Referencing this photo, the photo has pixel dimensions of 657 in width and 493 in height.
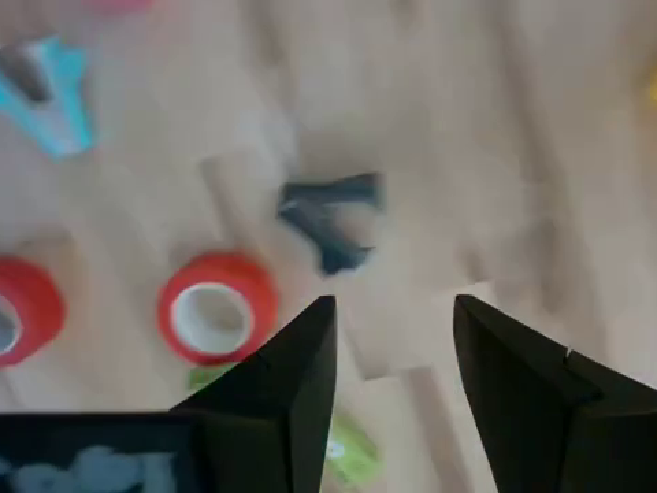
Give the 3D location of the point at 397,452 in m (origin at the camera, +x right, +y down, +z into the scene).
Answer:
(0.046, 0.137, 0.293)

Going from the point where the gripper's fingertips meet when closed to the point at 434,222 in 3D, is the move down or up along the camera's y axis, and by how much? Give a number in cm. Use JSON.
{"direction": "up", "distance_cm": 3.1}

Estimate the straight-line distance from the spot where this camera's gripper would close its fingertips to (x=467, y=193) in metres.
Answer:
0.145

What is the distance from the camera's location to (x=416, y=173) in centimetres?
23.3

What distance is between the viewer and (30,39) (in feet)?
0.776

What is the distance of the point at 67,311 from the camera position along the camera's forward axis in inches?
11.28

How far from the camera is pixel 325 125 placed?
0.758 ft

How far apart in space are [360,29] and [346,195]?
8.1 centimetres

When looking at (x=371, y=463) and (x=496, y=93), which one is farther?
(x=371, y=463)

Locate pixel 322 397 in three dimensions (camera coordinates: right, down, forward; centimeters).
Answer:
(-0.1, 2.8, 8.2)

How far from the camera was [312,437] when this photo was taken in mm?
76

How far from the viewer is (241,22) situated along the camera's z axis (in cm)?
22.1

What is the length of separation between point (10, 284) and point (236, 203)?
135mm

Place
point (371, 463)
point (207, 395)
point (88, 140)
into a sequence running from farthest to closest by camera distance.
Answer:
point (371, 463) > point (88, 140) > point (207, 395)

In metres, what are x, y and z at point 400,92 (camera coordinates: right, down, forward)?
(0.036, -0.077, 0.222)

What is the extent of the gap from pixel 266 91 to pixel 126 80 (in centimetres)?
7.3

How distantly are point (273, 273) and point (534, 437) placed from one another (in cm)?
20.1

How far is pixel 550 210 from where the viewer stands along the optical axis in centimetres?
23.0

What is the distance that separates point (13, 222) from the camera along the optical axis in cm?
27.1

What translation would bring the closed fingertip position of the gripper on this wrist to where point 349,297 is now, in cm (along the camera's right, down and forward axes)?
(-0.6, 1.2, 15.3)

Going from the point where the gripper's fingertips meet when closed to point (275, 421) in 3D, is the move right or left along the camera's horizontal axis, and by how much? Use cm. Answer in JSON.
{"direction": "left", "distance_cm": 2.6}

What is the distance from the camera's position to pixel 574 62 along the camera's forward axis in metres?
0.207

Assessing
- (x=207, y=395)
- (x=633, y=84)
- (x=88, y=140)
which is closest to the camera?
(x=207, y=395)

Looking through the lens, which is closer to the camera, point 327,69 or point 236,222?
point 327,69

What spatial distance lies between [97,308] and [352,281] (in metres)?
0.158

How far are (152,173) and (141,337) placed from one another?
10.5cm
